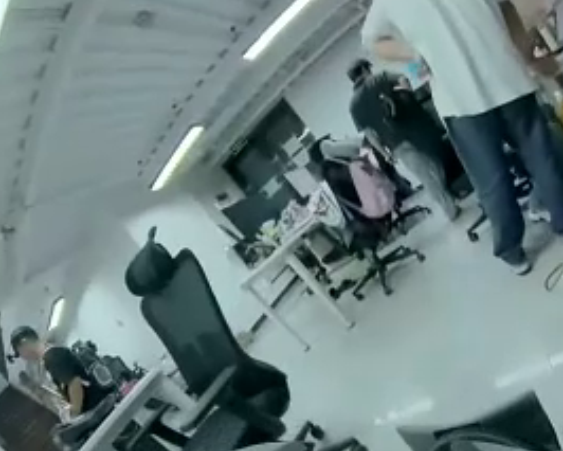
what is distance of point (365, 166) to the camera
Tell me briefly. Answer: The z-distance from the camera to point (365, 166) is 2227 millimeters.
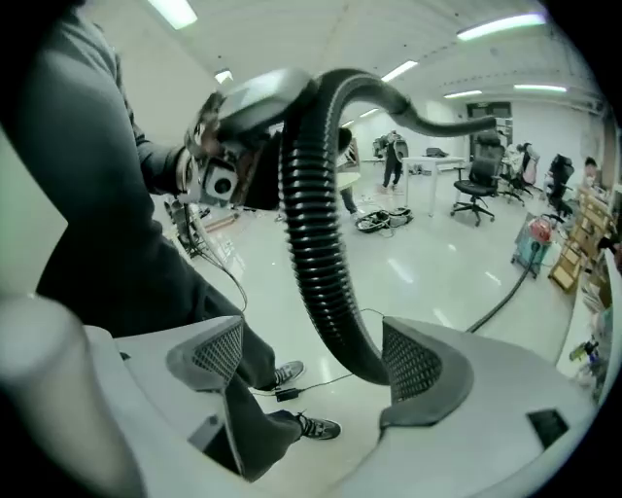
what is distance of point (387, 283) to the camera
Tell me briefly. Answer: The z-distance from the camera to point (387, 283) is 1094 millimeters.
